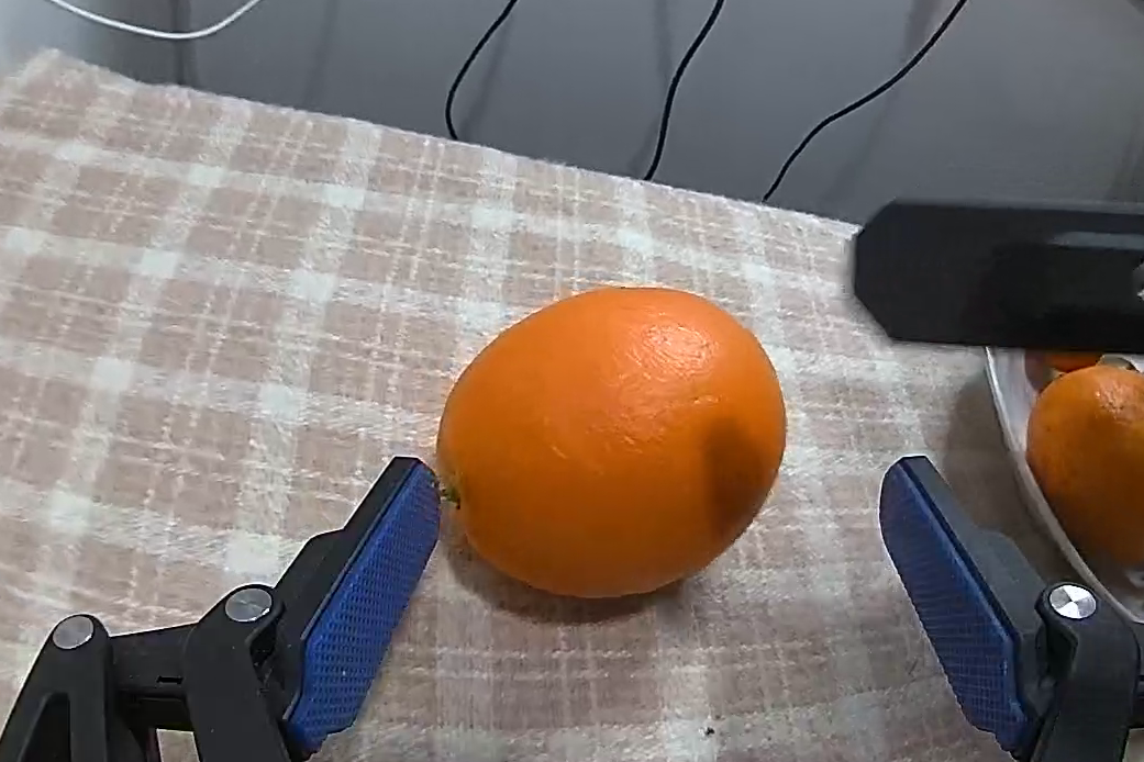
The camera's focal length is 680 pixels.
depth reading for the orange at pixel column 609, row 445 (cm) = 11
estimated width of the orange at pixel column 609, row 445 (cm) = 7
